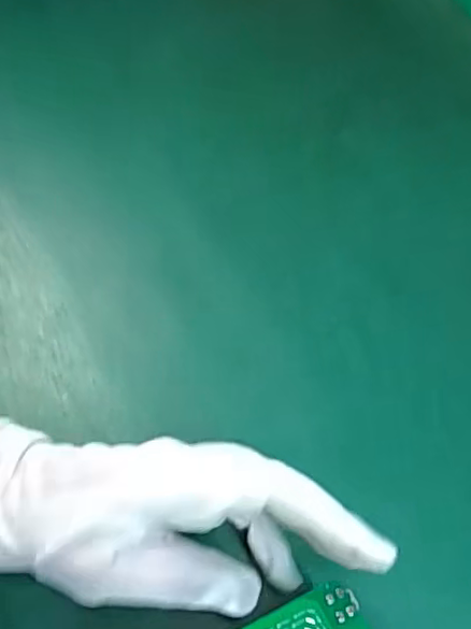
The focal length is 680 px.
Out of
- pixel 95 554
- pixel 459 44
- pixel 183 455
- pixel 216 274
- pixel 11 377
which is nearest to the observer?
pixel 95 554

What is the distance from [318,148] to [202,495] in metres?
0.314

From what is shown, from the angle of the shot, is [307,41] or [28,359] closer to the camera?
[28,359]

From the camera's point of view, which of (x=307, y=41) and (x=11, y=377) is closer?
(x=11, y=377)

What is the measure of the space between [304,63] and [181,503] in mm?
391

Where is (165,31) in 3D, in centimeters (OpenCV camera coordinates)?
(-5.5, -21.5, 56.7)

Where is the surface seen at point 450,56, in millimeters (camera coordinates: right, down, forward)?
(150, -177, 513)

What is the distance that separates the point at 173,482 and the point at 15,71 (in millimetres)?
402

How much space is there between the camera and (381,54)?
522mm

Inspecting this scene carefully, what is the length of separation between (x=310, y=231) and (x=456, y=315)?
110 millimetres

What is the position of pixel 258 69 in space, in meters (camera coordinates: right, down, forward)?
(0.017, -0.180, 0.547)

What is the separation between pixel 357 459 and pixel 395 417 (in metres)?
0.035

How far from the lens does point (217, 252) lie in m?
0.460

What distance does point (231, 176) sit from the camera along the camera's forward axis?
50.2 cm

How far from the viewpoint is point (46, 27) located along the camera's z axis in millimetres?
558

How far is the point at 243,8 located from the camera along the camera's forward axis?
57.5 cm

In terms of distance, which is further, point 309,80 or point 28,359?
point 309,80

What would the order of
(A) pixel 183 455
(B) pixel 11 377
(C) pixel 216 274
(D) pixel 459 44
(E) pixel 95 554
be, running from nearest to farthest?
(E) pixel 95 554 → (A) pixel 183 455 → (B) pixel 11 377 → (C) pixel 216 274 → (D) pixel 459 44

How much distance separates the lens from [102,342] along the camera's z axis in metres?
0.398

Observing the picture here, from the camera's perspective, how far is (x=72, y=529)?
0.244 metres

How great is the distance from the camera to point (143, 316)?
415 mm

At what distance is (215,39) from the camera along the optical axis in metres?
0.562

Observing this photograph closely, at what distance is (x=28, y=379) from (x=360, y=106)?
0.299m
